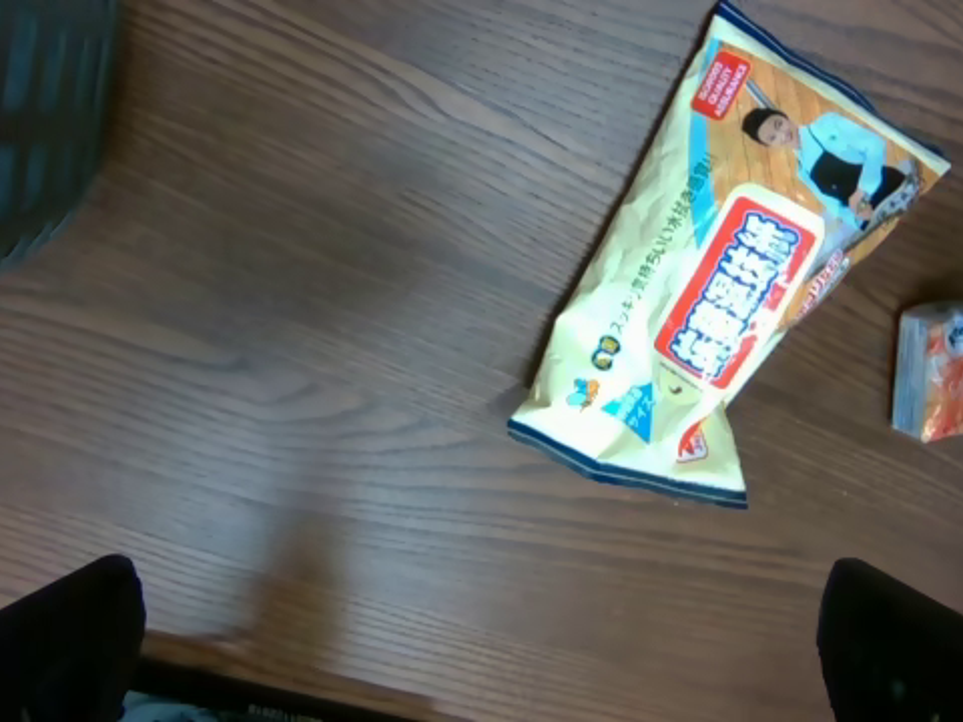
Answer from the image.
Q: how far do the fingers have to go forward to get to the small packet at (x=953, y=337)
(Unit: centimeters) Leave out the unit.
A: 25
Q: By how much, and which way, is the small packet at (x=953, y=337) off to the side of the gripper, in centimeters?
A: 26 right
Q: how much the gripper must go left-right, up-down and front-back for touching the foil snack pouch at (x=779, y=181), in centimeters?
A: 15 right, 1 up and 26 forward
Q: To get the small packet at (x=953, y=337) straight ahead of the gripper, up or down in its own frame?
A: down
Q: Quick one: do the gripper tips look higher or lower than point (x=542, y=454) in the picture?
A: lower
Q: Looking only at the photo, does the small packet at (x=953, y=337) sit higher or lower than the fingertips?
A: higher
